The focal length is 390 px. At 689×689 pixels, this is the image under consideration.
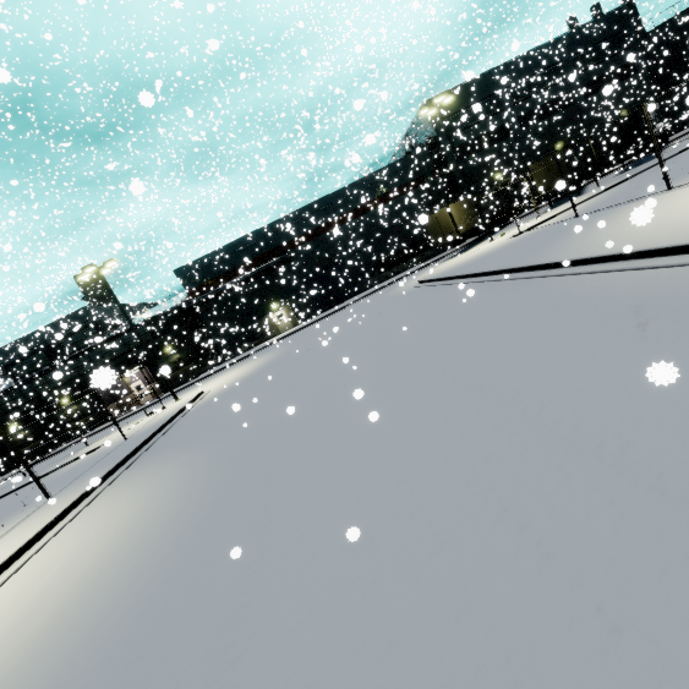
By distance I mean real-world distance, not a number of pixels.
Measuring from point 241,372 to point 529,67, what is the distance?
146 ft

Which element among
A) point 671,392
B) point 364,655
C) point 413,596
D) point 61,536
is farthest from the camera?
point 61,536

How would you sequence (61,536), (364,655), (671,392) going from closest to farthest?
1. (364,655)
2. (671,392)
3. (61,536)

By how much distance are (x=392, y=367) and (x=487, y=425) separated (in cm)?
481

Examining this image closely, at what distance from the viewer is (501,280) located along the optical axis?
44.0ft

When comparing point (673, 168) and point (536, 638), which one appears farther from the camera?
point (673, 168)

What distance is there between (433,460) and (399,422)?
1.58 meters

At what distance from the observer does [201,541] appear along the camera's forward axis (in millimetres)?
5763

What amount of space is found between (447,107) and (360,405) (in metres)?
44.4

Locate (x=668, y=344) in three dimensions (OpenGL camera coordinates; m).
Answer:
(3.95, 0.00, -4.60)

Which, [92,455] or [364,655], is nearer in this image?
[364,655]

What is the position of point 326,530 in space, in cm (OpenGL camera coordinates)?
(-20, -213, -445)

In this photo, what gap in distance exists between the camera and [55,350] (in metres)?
44.7

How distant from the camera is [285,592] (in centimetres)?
380

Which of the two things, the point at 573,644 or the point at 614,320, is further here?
the point at 614,320

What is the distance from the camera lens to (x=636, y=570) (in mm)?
2374

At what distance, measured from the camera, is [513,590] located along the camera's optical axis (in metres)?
2.66

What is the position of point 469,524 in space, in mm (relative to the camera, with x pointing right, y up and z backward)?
(1125, -1616, -3447)

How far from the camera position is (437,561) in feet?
10.6

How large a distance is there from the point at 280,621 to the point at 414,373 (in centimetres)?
557

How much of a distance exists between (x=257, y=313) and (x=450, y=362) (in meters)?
37.5

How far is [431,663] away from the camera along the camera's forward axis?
8.12 ft

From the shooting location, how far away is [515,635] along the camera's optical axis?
2.38 m
